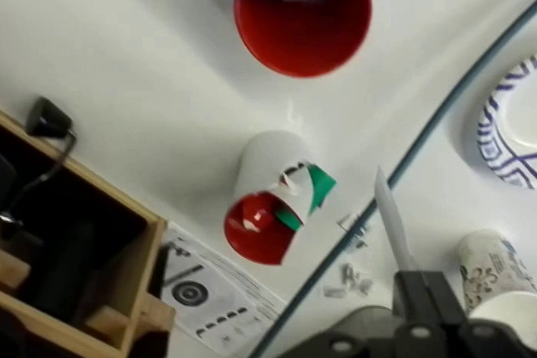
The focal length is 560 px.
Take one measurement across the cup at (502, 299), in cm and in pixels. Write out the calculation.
Real size ≈ 13.3 cm
Edge pixels: (463, 239), (530, 341)
Apparent size = √((530 − 463)² + (341 − 239)²) = 122 px
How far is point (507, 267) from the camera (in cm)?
58.7
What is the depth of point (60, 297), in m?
0.492
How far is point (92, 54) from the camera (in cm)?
48.6
